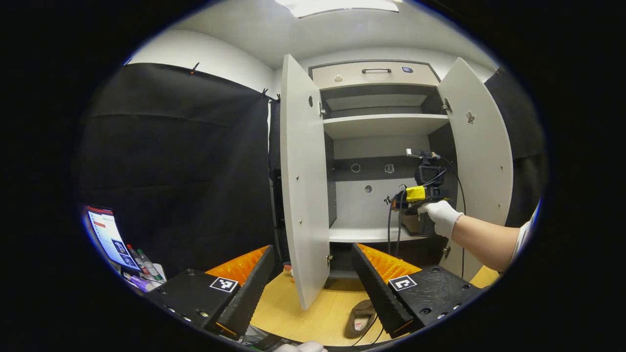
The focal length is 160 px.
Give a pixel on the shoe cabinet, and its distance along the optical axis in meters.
(381, 124), 0.520 meters

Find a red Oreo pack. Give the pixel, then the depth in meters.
I'd need a view that shows the red Oreo pack, and this one doesn't.

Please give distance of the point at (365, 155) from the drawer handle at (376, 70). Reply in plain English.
I get 0.462 meters.

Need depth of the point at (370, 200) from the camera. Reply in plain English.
Roughly 0.728 meters from the viewpoint.

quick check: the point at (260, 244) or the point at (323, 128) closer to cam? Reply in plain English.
The closer one is the point at (323, 128).

